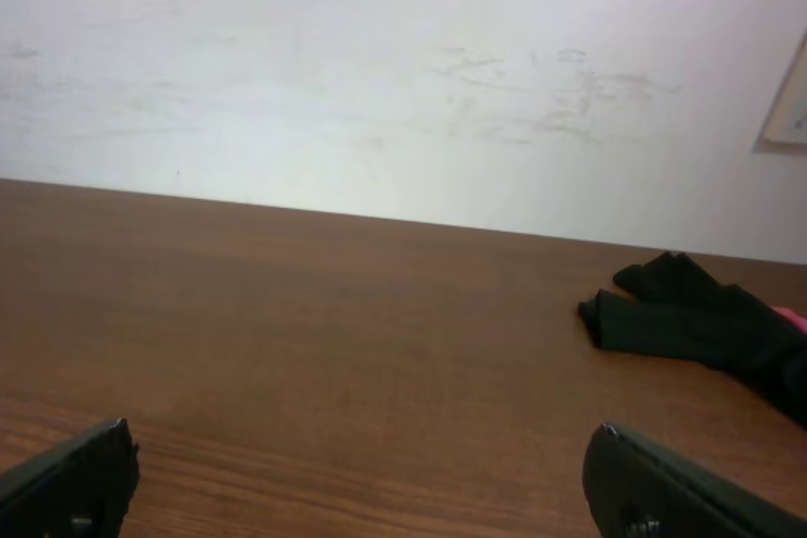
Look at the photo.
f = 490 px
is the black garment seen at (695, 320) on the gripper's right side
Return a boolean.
true
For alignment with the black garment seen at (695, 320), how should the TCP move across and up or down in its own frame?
It's 29.5 cm to the right and 14.9 cm down in the gripper's frame.
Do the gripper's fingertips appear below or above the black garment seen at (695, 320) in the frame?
The gripper's fingertips appear below the black garment seen at (695, 320) in the frame.
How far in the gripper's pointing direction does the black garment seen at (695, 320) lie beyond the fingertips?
It's 29.9 cm.
